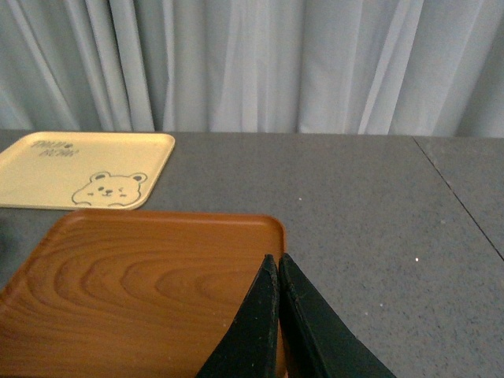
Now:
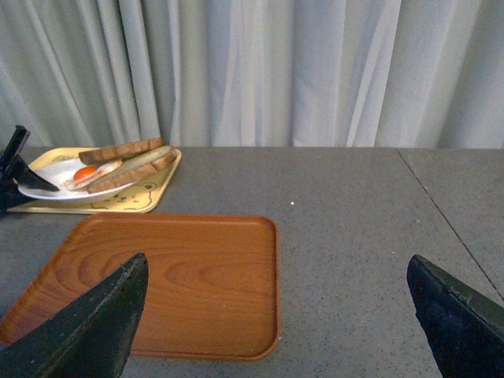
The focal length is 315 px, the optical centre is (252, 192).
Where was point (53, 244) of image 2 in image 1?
[27, 246]
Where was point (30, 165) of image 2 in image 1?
[6, 151]
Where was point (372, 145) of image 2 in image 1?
[386, 132]
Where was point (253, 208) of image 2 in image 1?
[257, 204]
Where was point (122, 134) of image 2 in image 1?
[110, 117]
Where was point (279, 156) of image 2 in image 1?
[284, 143]
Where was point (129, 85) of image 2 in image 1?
[116, 61]
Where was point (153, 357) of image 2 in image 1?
out of view
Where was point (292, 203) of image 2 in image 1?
[300, 199]
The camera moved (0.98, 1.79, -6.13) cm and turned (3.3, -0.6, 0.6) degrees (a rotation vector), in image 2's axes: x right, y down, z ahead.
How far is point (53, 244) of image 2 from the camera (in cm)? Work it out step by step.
Same point in image 1: (27, 246)
Lens distortion: small
Without the rotation = (27, 246) rotated by (-3.3, 0.6, -0.6) degrees = (30, 267)
Disparity in x = 30 − 53 = -23 px
Pixels from centre = 30 − 252 = -222 px
Depth = (focal length × move right − pixels from centre × move ahead) / disparity = (315 × 0.98 − (-222) × (-6.13)) / (-23) = (308.7 − 1360.86) / (-23) = -1052.16 / (-23) = 45.7 cm
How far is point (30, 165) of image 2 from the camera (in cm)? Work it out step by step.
Same point in image 1: (6, 151)
Lens distortion: small
Without the rotation = (6, 151) rotated by (-3.3, 0.6, -0.6) degrees = (12, 172)
Disparity in x = 12 − 30 = -18 px
Pixels from centre = 12 − 252 = -240 px
Depth = (focal length × move right − pixels from centre × move ahead) / disparity = (315 × 0.98 − (-240) × (-6.13)) / (-18) = (308.7 − 1471.2) / (-18) = -1162.5 / (-18) = 64.6 cm
